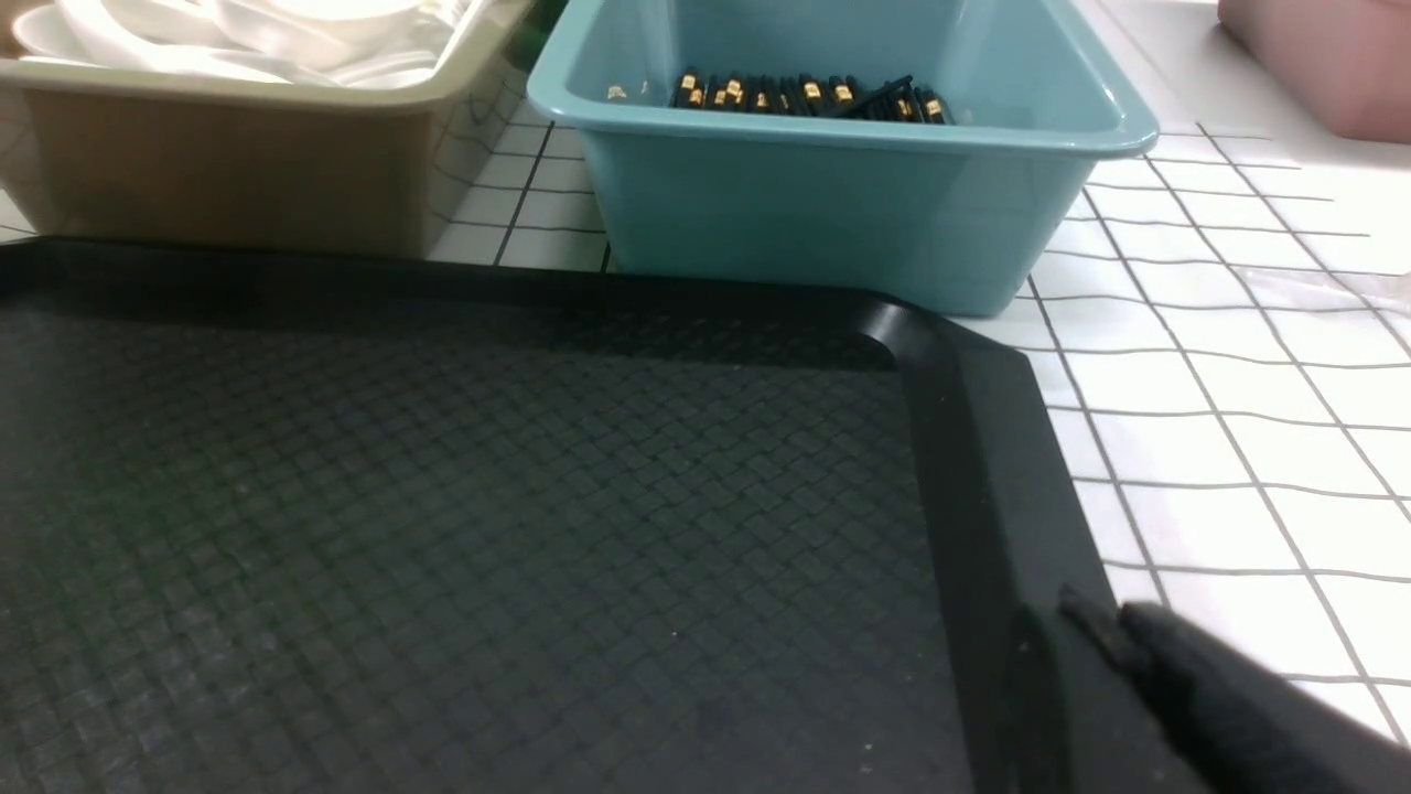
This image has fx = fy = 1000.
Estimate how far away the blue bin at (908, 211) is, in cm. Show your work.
Actual size ≈ 20.2 cm
Edge pixels: (585, 157), (1126, 157)
Apparent size = 1126 - 585 = 541 px
Distance from the camera = focal length · actual size / apparent size = 1000 · 20.2 / 541 = 37.3 cm
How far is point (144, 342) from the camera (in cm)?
39.3
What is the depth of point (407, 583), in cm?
30.1
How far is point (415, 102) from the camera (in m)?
0.367
